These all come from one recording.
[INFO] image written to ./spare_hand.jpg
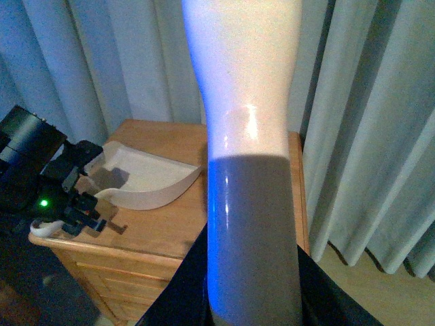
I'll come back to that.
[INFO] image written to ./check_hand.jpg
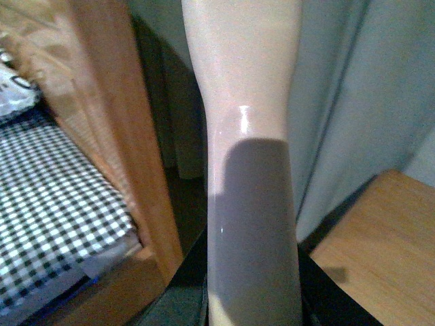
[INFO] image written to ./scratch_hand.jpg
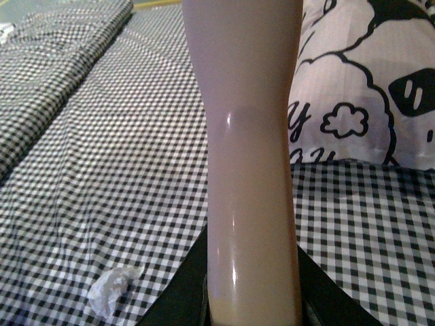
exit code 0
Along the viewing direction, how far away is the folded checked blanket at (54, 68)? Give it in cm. 91.5
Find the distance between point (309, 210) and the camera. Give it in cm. 47.7
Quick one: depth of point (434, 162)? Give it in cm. 41.6
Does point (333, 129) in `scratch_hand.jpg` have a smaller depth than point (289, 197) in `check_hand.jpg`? no
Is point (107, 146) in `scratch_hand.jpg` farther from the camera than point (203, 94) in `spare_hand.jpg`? yes
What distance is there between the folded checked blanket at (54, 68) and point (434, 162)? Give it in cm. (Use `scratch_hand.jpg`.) 107.3
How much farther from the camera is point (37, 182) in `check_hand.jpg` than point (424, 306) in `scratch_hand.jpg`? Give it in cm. 46.9
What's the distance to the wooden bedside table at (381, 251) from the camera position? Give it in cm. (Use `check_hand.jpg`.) 46.7
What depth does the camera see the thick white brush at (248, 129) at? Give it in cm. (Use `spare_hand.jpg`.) 7.3
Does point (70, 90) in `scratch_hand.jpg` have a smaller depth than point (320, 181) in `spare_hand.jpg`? no
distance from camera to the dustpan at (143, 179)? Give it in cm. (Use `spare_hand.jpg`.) 56.5
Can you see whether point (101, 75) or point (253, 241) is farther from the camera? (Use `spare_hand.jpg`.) point (101, 75)
